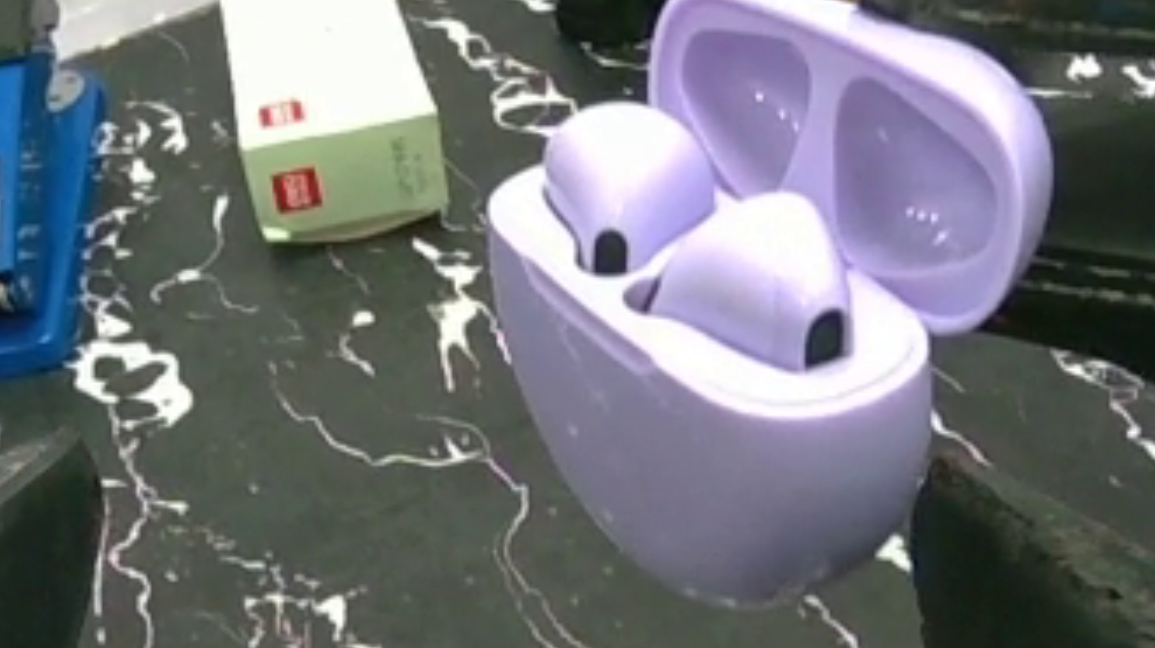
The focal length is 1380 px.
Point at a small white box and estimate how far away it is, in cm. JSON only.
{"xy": [341, 145], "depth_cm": 38.0}
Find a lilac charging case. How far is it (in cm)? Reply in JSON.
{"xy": [743, 478], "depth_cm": 10.6}
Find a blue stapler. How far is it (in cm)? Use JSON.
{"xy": [15, 173], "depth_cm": 37.2}
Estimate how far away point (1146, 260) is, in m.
0.124
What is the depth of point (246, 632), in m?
0.299
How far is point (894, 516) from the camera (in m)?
0.110
